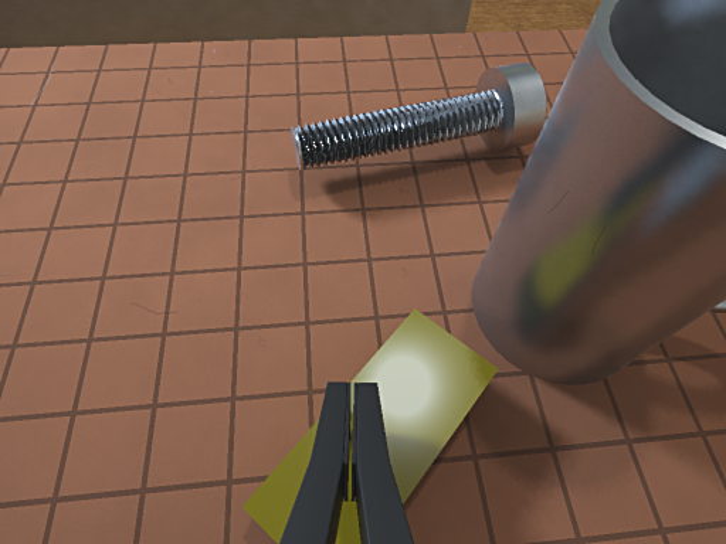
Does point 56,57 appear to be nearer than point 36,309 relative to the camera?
No

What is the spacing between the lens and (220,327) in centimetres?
17.9

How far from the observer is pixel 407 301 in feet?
0.613

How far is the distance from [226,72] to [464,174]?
146 mm

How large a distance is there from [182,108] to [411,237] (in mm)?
142

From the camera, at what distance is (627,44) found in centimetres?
12.1

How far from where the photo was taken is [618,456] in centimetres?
15.8

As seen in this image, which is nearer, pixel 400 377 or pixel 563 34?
pixel 400 377

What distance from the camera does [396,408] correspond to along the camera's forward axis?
0.470 ft

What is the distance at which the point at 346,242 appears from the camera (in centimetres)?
20.1

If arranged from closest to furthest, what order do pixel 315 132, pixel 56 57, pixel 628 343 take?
pixel 628 343
pixel 315 132
pixel 56 57

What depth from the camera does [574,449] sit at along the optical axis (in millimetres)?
159

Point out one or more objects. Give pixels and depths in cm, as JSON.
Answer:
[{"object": "bolt", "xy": [436, 121], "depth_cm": 20.7}, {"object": "mug", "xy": [617, 200], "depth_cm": 9.9}, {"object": "block", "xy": [414, 418], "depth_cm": 14.2}]

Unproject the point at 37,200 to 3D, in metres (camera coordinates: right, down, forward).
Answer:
(-0.147, -0.032, 0.209)

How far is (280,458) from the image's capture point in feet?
0.508

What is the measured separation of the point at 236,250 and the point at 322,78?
0.120 m

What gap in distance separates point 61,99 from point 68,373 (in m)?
0.158

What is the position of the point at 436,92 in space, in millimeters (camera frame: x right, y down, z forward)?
(40, -99, 255)
